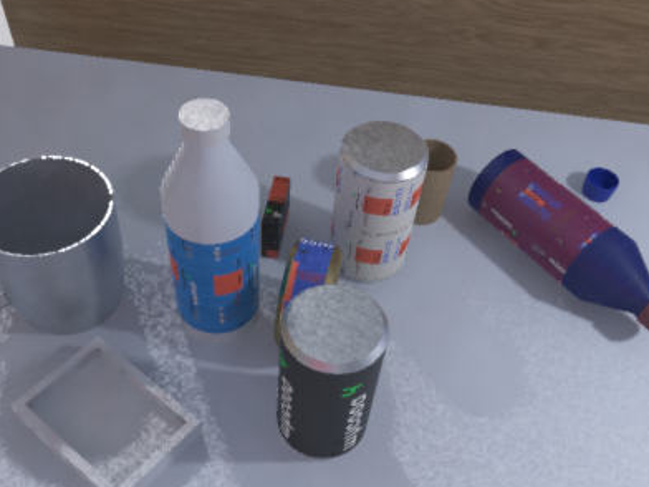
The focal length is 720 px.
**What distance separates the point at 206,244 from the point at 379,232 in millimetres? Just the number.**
151

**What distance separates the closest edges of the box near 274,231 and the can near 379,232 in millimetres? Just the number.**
41

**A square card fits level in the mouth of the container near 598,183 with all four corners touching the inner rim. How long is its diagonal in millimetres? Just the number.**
28

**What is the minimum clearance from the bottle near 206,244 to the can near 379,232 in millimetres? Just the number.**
74

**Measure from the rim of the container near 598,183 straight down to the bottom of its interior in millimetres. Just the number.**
15

